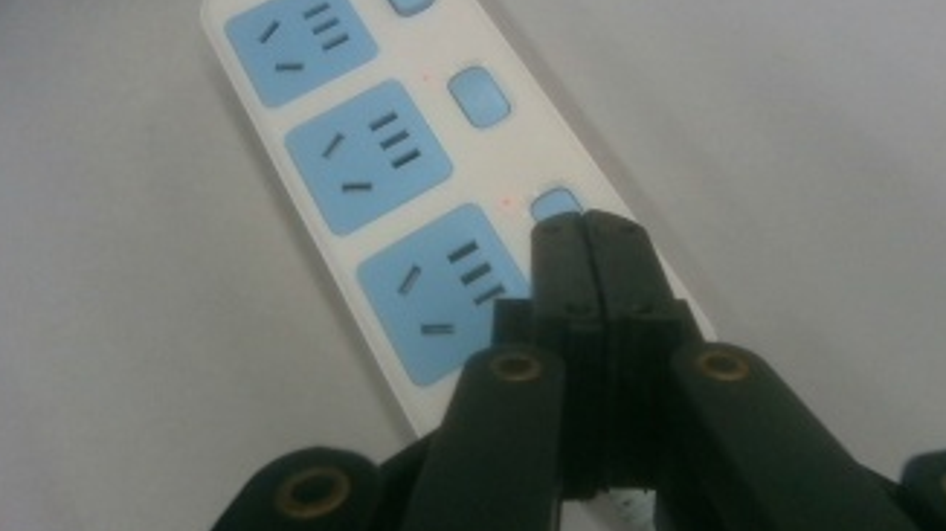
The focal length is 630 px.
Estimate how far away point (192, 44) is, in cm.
20.5
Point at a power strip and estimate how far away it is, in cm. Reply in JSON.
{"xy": [428, 152], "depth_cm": 16.1}
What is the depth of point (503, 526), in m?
0.05
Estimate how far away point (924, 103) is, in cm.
19.8
